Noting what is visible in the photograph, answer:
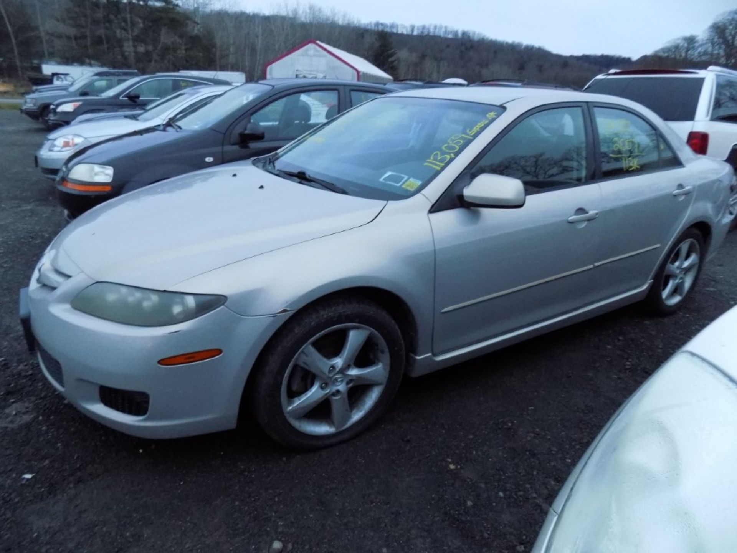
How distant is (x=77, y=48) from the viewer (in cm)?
4281

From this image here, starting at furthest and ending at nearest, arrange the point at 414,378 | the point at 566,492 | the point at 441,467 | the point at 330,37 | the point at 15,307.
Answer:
the point at 330,37 > the point at 15,307 > the point at 414,378 > the point at 441,467 > the point at 566,492

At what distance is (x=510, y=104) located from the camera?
2930mm

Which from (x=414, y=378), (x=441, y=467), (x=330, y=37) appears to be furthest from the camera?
(x=330, y=37)

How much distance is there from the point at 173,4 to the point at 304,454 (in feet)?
165

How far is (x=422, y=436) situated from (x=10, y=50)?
4713cm

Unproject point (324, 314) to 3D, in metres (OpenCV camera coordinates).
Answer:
(-0.18, 0.15, 2.25)

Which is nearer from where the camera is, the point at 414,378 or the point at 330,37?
the point at 414,378

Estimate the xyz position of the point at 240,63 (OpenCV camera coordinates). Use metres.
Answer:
(-13.82, -22.95, 60.47)

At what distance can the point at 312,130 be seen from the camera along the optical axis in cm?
361

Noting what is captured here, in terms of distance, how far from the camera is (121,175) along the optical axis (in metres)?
4.74

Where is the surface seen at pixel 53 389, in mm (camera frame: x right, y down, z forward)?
(-1582, 569, 2826)

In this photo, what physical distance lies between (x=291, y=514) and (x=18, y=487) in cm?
107

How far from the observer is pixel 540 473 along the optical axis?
7.89 feet

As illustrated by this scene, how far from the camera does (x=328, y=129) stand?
350 centimetres

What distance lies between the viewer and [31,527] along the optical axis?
6.56 ft

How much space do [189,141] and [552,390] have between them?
3.73 metres

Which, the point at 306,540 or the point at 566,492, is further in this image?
the point at 306,540

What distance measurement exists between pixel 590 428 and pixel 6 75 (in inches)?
1839

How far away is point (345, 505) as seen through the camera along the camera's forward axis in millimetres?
2172

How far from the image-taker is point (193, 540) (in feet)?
6.50

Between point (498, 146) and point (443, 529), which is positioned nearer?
point (443, 529)

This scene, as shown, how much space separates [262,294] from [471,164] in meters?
1.22
